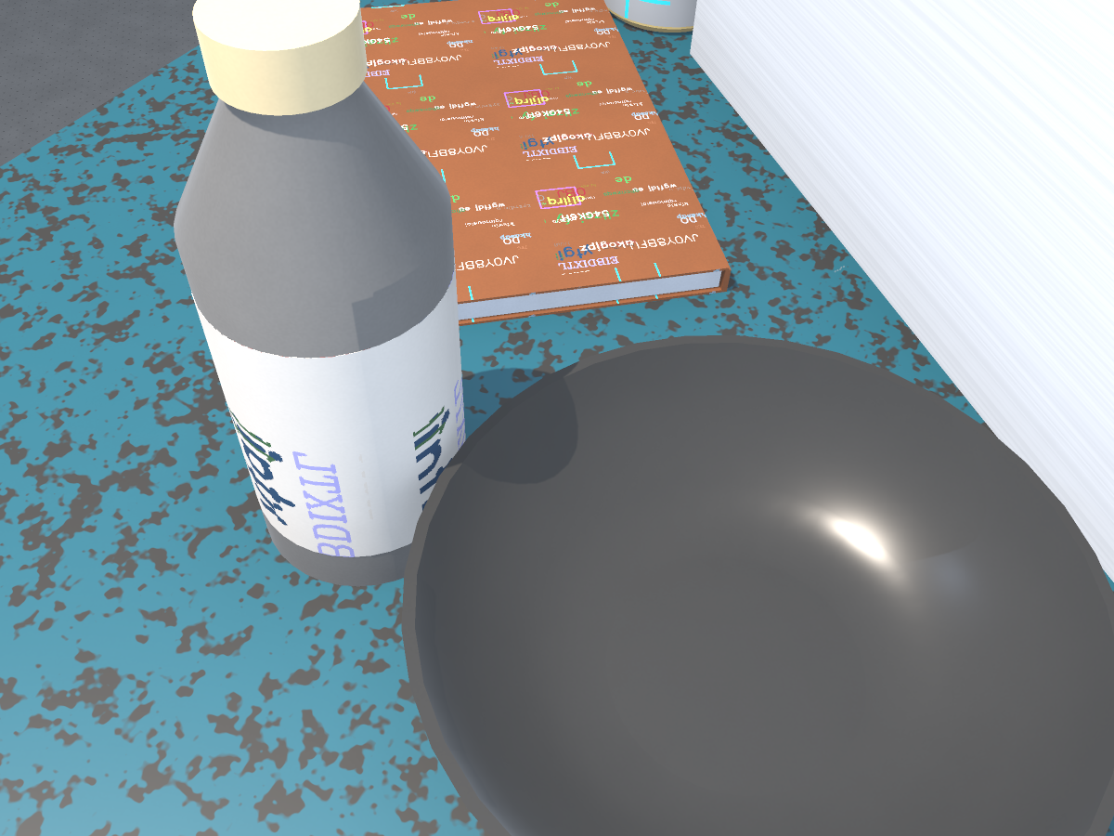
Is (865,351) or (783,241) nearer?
(865,351)

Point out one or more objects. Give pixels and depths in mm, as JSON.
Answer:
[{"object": "book", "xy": [542, 156], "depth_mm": 402}, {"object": "bowl", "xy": [757, 609], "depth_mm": 285}]

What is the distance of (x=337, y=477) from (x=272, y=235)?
7.0cm

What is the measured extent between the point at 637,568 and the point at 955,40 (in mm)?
179

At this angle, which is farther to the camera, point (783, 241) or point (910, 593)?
point (783, 241)

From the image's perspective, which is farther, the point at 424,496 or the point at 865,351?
the point at 865,351

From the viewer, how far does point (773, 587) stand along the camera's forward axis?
11.41 inches

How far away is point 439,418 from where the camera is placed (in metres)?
0.26

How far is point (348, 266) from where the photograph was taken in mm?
209

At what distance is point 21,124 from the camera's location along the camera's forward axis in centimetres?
186.4

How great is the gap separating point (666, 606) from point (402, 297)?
11.8cm

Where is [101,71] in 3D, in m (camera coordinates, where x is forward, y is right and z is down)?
(1.978, -0.856, -0.650)

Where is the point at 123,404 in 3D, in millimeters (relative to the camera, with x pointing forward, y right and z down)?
(331, -136, -4)

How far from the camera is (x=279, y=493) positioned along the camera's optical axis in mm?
265

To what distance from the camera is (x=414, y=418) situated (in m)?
0.25

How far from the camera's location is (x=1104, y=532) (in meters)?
0.30

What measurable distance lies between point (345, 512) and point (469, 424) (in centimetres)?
7.4

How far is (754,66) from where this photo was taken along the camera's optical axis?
16.57 inches
